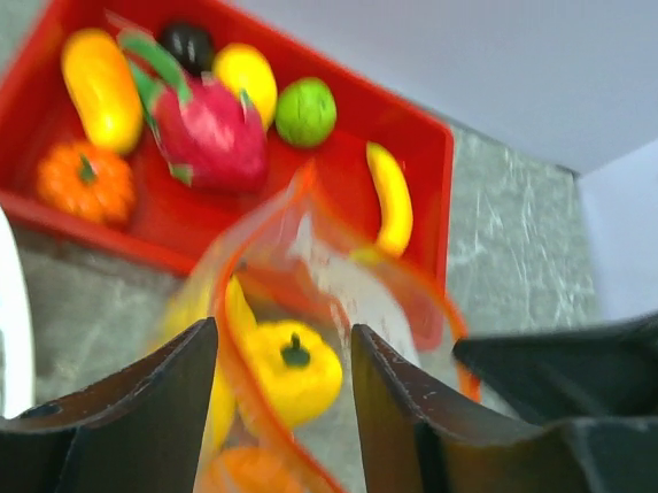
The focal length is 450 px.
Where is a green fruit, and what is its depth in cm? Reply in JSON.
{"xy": [307, 106], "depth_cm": 48.2}
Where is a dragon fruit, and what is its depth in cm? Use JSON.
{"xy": [207, 131], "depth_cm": 39.5}
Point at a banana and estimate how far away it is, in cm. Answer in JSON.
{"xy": [393, 236], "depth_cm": 52.2}
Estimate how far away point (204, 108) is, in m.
0.394
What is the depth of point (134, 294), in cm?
41.3
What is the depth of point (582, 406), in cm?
19.0
